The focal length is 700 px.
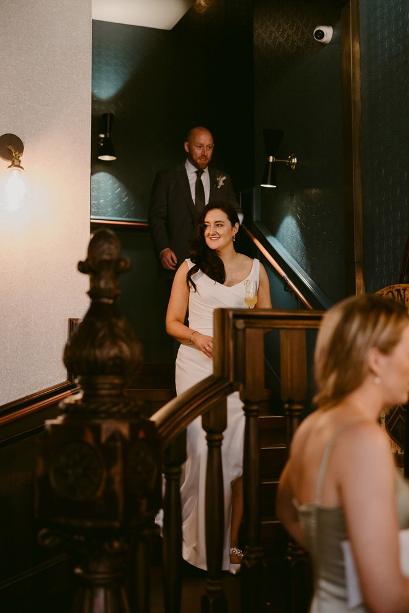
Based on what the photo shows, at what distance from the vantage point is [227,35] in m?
7.89

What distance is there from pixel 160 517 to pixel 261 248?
3189mm

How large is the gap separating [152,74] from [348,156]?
3.46 meters

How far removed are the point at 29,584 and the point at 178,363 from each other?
1.42 m

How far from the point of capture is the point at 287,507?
169 cm

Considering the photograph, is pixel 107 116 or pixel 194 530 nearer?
pixel 194 530

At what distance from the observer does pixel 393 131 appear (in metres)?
4.49

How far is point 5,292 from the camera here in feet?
12.6

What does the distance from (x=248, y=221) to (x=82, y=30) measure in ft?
10.6

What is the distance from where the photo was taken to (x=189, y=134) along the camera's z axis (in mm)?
5445

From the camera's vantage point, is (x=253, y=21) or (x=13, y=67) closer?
(x=13, y=67)

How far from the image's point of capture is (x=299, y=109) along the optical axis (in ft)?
19.8

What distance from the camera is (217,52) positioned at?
7902mm

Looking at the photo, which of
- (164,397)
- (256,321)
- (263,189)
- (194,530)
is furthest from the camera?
(263,189)

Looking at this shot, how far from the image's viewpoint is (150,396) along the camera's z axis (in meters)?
4.82

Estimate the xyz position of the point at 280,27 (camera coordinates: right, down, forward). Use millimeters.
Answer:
(704, -2587, 6469)

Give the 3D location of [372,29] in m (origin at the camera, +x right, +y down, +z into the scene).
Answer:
(1.15, -1.89, 4.77)

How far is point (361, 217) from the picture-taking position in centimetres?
487

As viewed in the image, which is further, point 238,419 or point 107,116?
point 107,116

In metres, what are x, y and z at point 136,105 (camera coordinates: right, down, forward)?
(-0.73, -2.17, 7.54)

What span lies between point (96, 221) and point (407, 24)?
3.79 m

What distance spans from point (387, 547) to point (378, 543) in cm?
2

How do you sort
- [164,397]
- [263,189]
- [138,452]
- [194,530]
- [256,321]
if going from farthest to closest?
[263,189]
[164,397]
[194,530]
[256,321]
[138,452]
